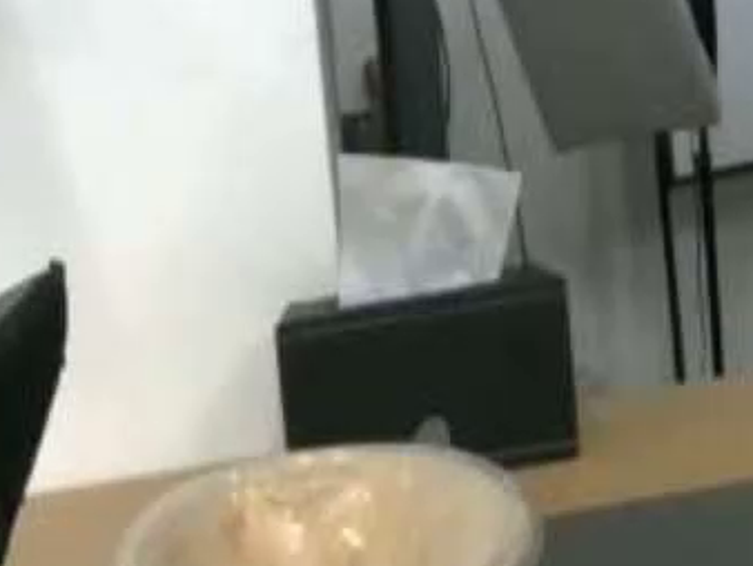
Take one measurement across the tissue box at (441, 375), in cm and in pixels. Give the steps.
Actual size ≈ 19.7 cm
Opposite edges: (281, 393), (571, 361)
Size in the image = √((571 − 281)² + (393 − 361)²) = 292 px
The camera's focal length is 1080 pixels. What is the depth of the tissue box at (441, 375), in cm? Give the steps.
Depth = focal length × actual size ÷ size in the image = 1080 × 19.7 ÷ 292 = 72.9 cm
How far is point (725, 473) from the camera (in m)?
0.660
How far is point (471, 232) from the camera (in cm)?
76.6
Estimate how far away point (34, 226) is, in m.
0.892
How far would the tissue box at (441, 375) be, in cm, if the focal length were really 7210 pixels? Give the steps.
Depth = focal length × actual size ÷ size in the image = 7210 × 19.7 ÷ 292 = 486.4 cm
